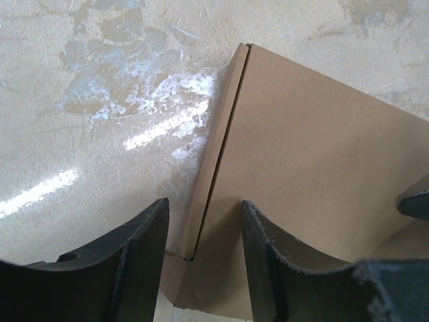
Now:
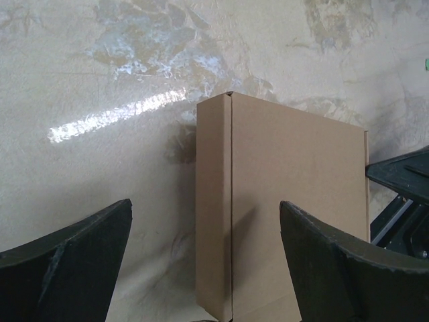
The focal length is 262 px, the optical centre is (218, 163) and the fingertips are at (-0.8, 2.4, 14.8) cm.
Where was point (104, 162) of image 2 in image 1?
[87, 221]
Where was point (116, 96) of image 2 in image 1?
[93, 147]
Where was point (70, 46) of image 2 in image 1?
[39, 103]
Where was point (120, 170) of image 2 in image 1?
[106, 228]
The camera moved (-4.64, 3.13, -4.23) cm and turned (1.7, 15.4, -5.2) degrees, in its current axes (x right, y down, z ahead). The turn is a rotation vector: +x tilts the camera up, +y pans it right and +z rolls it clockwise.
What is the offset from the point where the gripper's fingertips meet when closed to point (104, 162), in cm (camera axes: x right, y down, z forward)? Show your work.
Same point in image 1: (87, 221)
Lens distortion: small
Without the rotation = (87, 221) rotated by (-1.7, -15.4, 5.2) degrees = (-26, 224)
Parallax in x = -26 − 104 = -130 px
Pixels from centre = -26 − 218 = -244 px
Depth = (focal length × move right − pixels from centre × move ahead) ÷ parallax = (262 × (-4.64) − (-244) × (-4.23)) ÷ (-130) = (-1215.68 − 1032.12) ÷ (-130) = -2247.8 ÷ (-130) = 17.3 cm
Right of the camera = (x − centre x) × depth ÷ focal length = (104 − 218) × 17.3 ÷ 262 = -7.5 cm
Down from the camera = (y − centre y) × depth ÷ focal length = (162 − 163) × 17.3 ÷ 262 = -0.1 cm
Offset = (right, down, depth) − fingertips = (-7.5, -0.1, 17.3) − (-0.8, 2.4, 14.8) = (-6.7, -2.5, 2.5) cm
Would the fingertips close on that exact spot? no
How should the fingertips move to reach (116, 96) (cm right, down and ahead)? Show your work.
Same point in image 1: (93, 147)
Lens distortion: small
Without the rotation = (93, 147) rotated by (-1.7, -15.4, 5.2) degrees = (-6, 135)
Parallax in x = -6 − 116 = -122 px
Pixels from centre = -6 − 218 = -224 px
Depth = (focal length × move right − pixels from centre × move ahead) ÷ parallax = (262 × (-4.64) − (-224) × (-4.23)) ÷ (-122) = (-1215.68 − 947.52) ÷ (-122) = -2163.2 ÷ (-122) = 17.7 cm
Right of the camera = (x − centre x) × depth ÷ focal length = (116 − 218) × 17.7 ÷ 262 = -6.9 cm
Down from the camera = (y − centre y) × depth ÷ focal length = (96 − 163) × 17.7 ÷ 262 = -4.5 cm
Offset = (right, down, depth) − fingertips = (-6.9, -4.5, 17.7) − (-0.8, 2.4, 14.8) = (-6.1, -6.9, 2.9) cm
Would the fingertips close on that exact spot? no
